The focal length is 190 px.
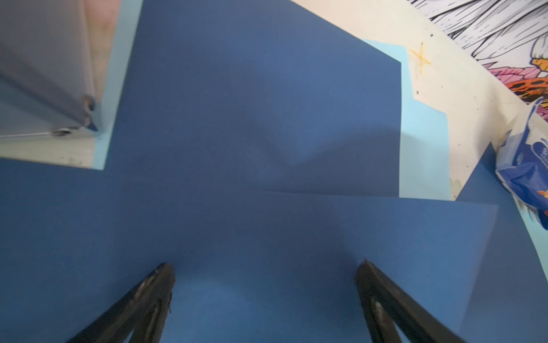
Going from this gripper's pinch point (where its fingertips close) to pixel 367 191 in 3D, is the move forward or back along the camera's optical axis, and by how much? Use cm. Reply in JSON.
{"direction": "forward", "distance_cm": 5.7}

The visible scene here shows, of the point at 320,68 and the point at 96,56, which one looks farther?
the point at 320,68

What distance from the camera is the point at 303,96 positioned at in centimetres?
13.6

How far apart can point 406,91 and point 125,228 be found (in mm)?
240

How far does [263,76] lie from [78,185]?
0.109 meters

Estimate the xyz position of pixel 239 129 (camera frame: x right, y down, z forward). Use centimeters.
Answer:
(-1.7, -2.0, 11.5)

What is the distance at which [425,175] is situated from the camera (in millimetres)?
185

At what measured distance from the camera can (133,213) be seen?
0.091 meters

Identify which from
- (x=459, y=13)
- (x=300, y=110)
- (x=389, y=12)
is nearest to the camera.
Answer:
(x=300, y=110)

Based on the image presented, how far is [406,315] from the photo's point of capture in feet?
0.212

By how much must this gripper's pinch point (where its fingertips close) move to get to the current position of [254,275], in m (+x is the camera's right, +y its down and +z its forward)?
(-0.008, 0.008, 0.015)

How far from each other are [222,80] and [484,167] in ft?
1.041

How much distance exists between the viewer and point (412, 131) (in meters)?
0.183

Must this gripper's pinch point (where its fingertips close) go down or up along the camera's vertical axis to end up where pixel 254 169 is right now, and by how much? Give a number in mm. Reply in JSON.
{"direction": "up", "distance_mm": 49}

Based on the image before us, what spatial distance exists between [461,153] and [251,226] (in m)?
0.253

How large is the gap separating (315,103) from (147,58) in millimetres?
105

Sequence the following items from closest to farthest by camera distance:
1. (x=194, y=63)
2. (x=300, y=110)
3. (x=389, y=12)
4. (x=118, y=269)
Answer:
1. (x=118, y=269)
2. (x=194, y=63)
3. (x=300, y=110)
4. (x=389, y=12)

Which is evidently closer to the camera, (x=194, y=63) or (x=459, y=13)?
(x=194, y=63)

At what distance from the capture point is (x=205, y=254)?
0.101 metres

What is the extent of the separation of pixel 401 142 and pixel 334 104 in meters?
0.079

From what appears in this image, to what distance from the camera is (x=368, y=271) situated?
0.087 m

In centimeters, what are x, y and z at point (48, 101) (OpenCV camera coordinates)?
(-6.9, -1.9, 6.0)

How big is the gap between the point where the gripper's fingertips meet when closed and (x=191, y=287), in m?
0.040

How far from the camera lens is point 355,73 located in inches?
6.23

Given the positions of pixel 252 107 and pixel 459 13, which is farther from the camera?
pixel 459 13

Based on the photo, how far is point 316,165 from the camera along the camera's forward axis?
13.5 centimetres

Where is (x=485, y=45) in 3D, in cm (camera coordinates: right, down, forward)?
(26.9, -14.0, 23.7)
